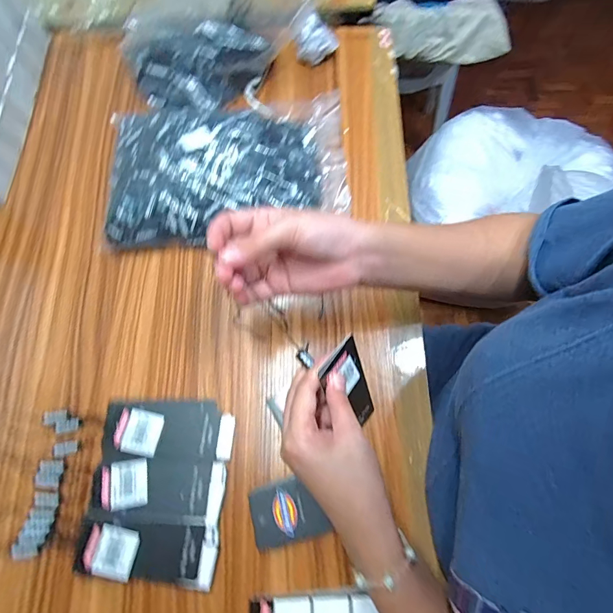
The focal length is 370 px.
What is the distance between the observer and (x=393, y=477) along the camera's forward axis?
361 mm

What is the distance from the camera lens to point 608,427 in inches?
7.22

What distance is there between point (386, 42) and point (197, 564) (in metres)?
0.67

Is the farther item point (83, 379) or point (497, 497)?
point (83, 379)

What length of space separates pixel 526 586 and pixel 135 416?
1.106ft

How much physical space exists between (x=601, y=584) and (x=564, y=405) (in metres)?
0.08

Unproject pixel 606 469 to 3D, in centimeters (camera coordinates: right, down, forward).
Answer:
(14.9, 8.1, 18.1)

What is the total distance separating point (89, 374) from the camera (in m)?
0.39

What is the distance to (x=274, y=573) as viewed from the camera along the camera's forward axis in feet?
1.09

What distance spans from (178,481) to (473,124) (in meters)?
1.02

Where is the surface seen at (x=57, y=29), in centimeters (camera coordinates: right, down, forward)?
(-36.0, -40.0, 52.8)

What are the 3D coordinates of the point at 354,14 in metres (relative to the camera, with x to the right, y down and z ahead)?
(0.071, -0.429, 0.537)

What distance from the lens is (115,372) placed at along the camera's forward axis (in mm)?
390

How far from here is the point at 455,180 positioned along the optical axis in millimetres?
940

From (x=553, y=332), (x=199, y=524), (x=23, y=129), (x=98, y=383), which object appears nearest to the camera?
(x=553, y=332)

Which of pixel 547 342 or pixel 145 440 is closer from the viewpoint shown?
pixel 547 342

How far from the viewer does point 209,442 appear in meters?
0.36

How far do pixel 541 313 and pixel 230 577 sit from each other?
13.45 inches

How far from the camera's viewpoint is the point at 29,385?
391 mm

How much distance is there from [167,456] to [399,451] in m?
0.23

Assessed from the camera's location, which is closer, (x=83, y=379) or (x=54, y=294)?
(x=83, y=379)

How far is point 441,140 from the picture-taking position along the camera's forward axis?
3.196 feet

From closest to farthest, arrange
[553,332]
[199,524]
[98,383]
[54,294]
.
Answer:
[553,332] < [199,524] < [98,383] < [54,294]
